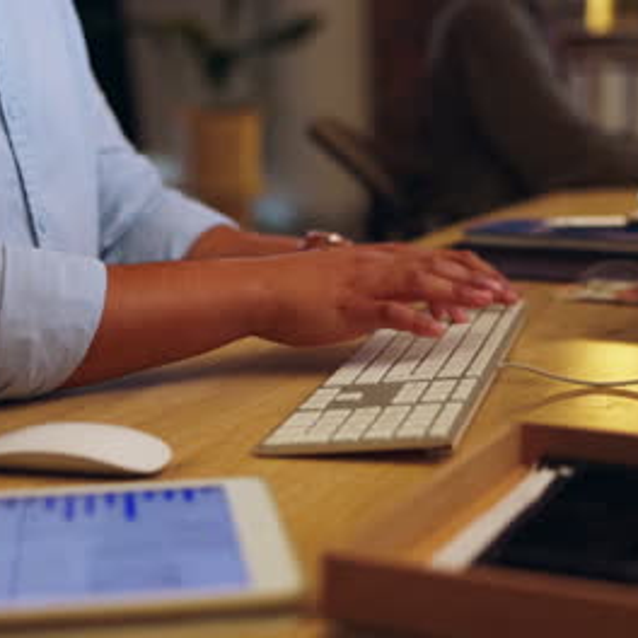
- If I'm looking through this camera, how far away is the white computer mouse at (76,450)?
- 103.1 cm
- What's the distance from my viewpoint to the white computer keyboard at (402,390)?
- 114.7 cm
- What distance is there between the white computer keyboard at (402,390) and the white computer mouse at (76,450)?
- 21.7 cm
